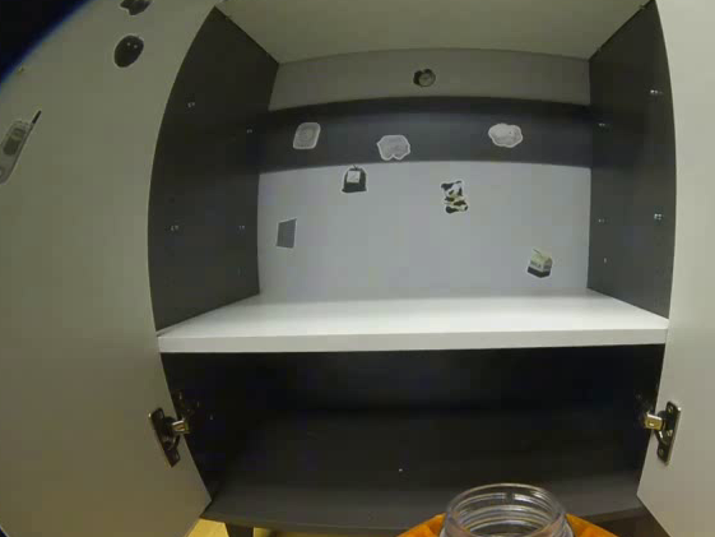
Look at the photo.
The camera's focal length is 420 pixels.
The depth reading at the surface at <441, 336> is 11.1 inches.
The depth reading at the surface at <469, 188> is 21.0 inches.
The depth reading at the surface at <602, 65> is 17.0 inches.
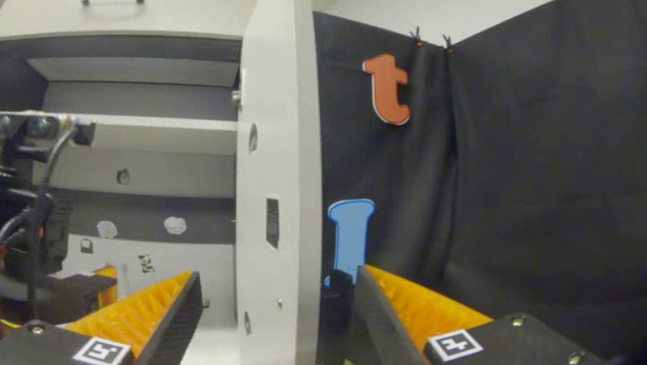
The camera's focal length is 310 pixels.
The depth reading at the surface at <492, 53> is 37.0 inches.
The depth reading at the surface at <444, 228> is 40.9 inches.
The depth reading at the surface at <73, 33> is 11.7 inches.
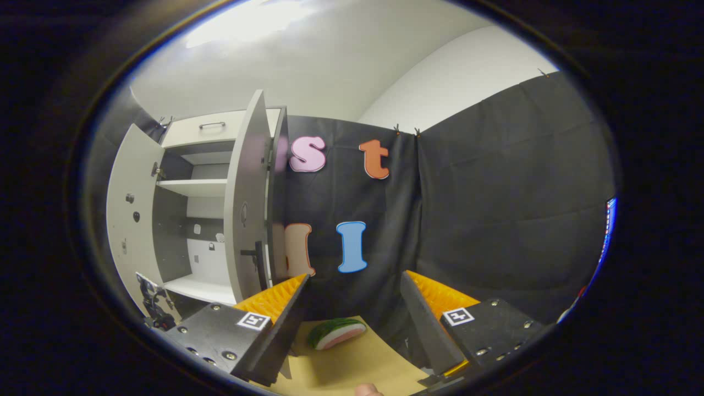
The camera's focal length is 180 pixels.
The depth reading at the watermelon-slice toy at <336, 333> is 20.3 inches.
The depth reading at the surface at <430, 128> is 40.7 inches.
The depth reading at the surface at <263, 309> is 3.2 inches.
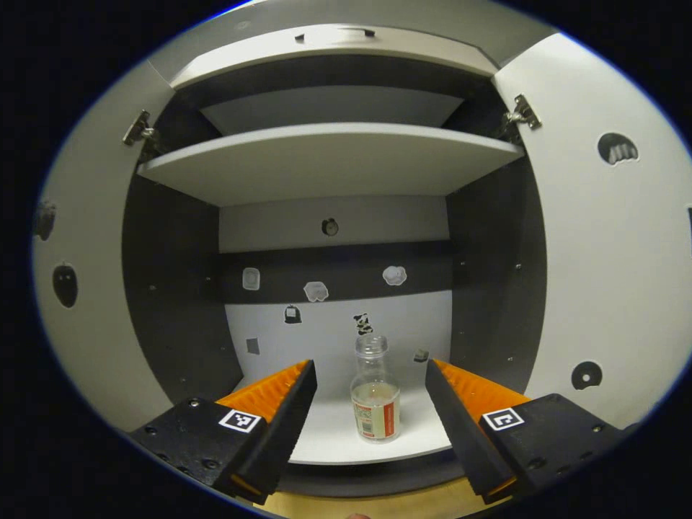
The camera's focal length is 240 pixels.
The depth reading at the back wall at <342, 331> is 16.9 inches.
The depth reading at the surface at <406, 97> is 11.7 inches.
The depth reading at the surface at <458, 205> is 15.3 inches.
